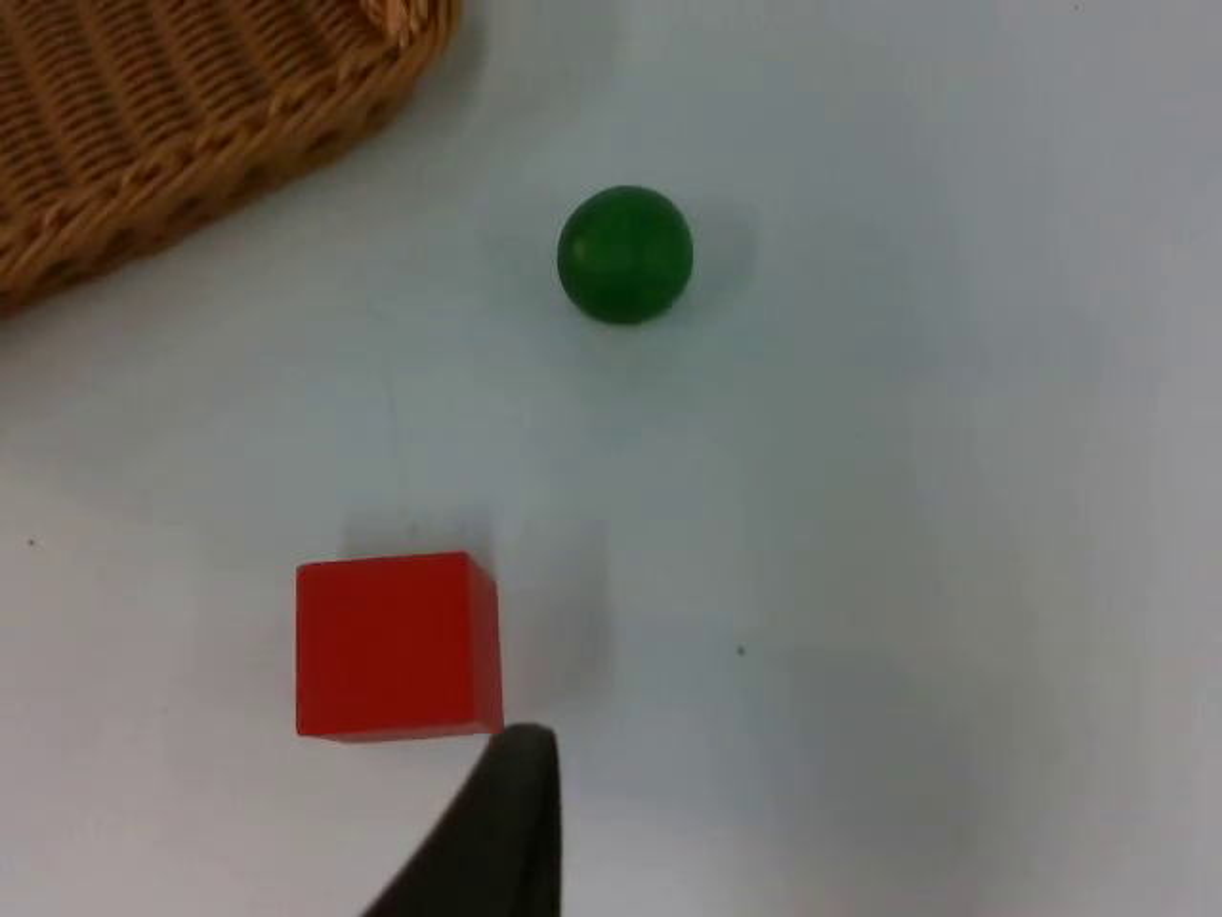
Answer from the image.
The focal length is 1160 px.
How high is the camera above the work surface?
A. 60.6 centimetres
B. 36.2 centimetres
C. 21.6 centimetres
B.

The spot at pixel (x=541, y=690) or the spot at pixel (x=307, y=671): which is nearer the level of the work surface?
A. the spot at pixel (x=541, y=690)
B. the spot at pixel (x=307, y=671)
A.

